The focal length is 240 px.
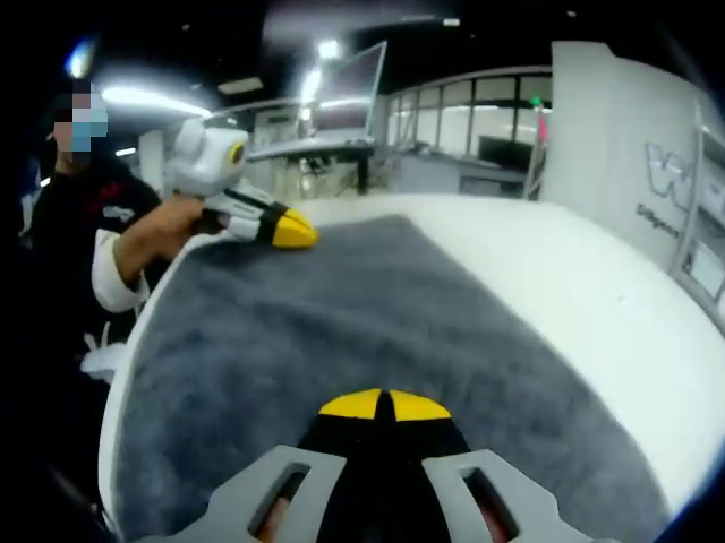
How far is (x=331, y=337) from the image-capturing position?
164 mm

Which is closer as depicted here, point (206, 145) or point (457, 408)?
point (457, 408)

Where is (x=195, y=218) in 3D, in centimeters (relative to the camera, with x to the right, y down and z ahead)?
(-20.0, -6.6, 20.3)

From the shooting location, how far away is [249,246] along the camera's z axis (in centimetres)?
28.3

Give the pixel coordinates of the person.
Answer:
(85, 226)

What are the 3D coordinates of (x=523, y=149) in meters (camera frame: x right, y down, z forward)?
(1.849, -1.618, 2.263)

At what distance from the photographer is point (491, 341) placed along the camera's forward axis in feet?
0.54

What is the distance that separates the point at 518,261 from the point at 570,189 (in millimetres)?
2586

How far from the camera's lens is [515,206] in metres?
0.59

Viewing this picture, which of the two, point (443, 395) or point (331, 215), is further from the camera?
point (331, 215)

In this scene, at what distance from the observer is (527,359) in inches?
5.78

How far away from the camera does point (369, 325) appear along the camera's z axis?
0.18m

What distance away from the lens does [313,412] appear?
0.11 m

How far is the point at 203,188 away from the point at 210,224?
5.6 cm

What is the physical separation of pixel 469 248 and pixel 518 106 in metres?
3.73

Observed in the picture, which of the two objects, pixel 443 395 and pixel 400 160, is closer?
pixel 443 395

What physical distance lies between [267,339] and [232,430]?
0.240 feet

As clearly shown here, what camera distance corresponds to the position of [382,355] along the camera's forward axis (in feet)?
0.50
